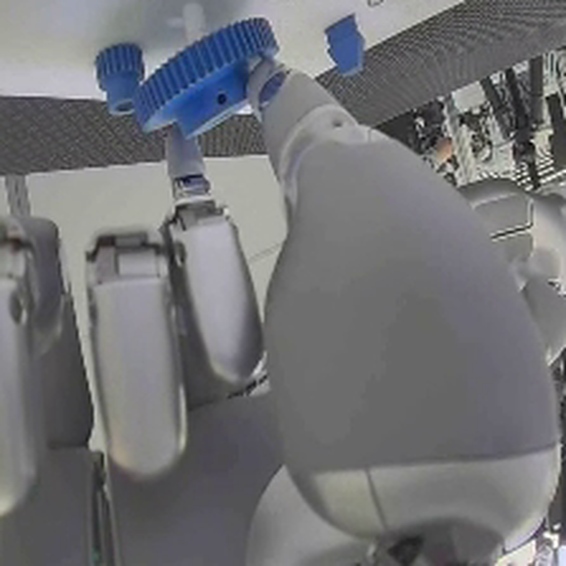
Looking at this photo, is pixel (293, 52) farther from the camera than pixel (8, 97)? yes
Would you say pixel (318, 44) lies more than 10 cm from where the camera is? yes
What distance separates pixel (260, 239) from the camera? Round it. 129 cm
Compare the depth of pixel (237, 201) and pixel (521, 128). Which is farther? pixel (237, 201)
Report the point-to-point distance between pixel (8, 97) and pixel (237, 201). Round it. 113 cm
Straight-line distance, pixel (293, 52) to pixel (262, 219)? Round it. 111 cm
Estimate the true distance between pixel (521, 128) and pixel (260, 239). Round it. 93 cm
